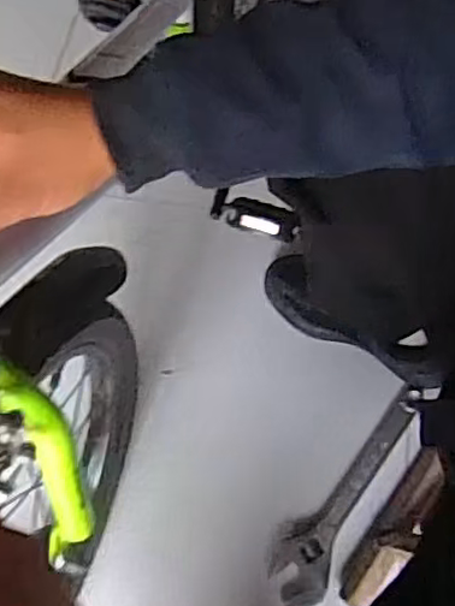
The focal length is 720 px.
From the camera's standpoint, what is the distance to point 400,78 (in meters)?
0.40

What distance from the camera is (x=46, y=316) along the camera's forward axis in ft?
1.98

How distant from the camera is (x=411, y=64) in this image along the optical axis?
15.16 inches

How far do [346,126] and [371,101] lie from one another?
2.2 cm

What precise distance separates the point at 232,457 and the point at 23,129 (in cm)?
67.8

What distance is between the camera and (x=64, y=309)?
0.62 m

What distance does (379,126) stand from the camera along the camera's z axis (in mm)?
419

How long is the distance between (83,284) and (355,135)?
31.0 centimetres

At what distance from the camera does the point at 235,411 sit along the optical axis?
1.00 m

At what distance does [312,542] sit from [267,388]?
0.677ft

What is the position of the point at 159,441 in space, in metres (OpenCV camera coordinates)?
(-0.080, 0.168, 0.964)

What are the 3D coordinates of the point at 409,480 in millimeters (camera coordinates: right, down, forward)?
(228, 213, 910)

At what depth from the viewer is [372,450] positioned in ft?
3.05

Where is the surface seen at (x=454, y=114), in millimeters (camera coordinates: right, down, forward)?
(135, -112, 407)

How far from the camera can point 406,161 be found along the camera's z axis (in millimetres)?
444

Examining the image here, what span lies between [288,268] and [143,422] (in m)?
0.27

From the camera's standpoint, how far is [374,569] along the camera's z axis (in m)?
0.87
